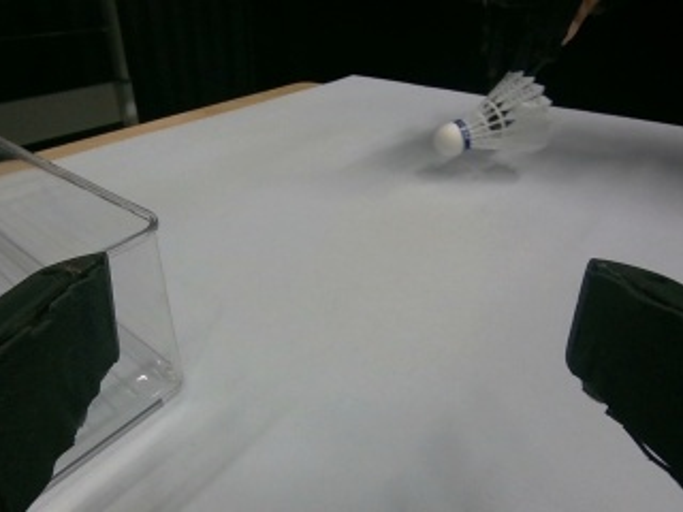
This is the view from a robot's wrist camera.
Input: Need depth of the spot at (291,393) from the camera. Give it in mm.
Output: 192mm.
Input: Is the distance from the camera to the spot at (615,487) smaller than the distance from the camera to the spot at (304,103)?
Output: Yes.
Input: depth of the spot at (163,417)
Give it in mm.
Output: 178mm.
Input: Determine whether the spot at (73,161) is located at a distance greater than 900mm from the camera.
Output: No.
